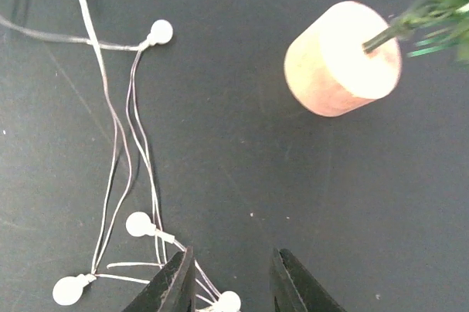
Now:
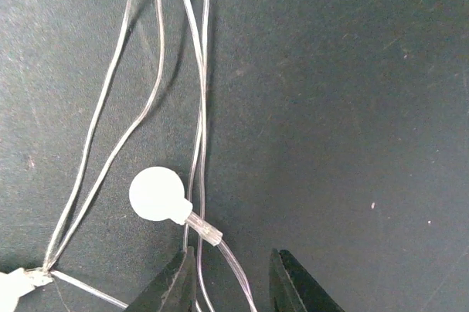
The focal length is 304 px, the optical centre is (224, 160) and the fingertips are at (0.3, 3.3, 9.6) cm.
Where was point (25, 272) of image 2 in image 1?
[84, 275]
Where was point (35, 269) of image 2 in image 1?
[88, 273]
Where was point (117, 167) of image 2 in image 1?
[119, 218]
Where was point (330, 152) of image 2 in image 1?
[218, 192]
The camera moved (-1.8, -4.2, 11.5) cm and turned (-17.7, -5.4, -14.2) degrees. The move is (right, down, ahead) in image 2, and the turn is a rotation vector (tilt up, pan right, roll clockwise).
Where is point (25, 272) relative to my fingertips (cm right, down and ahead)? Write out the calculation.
Match in image 1: (84, 275)
Lens distortion: small
With the camera's turn undone = (84, 275) rotated by (17.7, 5.4, 14.2) degrees = (112, 144)
Disparity in y = 144 − 272 = -128 px
Pixels from centre = 144 − 160 = -16 px
Depth = (focal length × move down − pixels from centre × move ahead) ÷ disparity = (304 × (-4.2) − (-16) × 11.5) ÷ (-128) = (-1276.8 − (-184)) ÷ (-128) = -1092.8 ÷ (-128) = 8.5 cm
Right of the camera = (x − centre x) × depth ÷ focal length = (25 − 224) × 8.5 ÷ 304 = -5.6 cm
Down from the camera = (y − centre y) × depth ÷ focal length = (272 − 160) × 8.5 ÷ 304 = 3.1 cm
Offset = (right, down, depth) − fingertips = (-5.6, 3.1, 8.5) − (0.3, 3.3, 9.6) = (-5.9, -0.2, -1.1) cm
Between the fingers? no
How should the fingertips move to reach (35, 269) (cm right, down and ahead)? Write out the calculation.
Match in image 1: (88, 273)
Lens distortion: small
With the camera's turn undone = (88, 273) rotated by (17.7, 5.4, 14.2) degrees = (116, 143)
Disparity in y = 143 − 269 = -126 px
Pixels from centre = 143 − 160 = -17 px
Depth = (focal length × move down − pixels from centre × move ahead) ÷ disparity = (304 × (-4.2) − (-17) × 11.5) ÷ (-126) = (-1276.8 − (-195.5)) ÷ (-126) = -1081.3 ÷ (-126) = 8.6 cm
Right of the camera = (x − centre x) × depth ÷ focal length = (35 − 224) × 8.6 ÷ 304 = -5.3 cm
Down from the camera = (y − centre y) × depth ÷ focal length = (269 − 160) × 8.6 ÷ 304 = 3.1 cm
Offset = (right, down, depth) − fingertips = (-5.3, 3.1, 8.6) − (0.3, 3.3, 9.6) = (-5.6, -0.2, -1.0) cm
Between the fingers? no
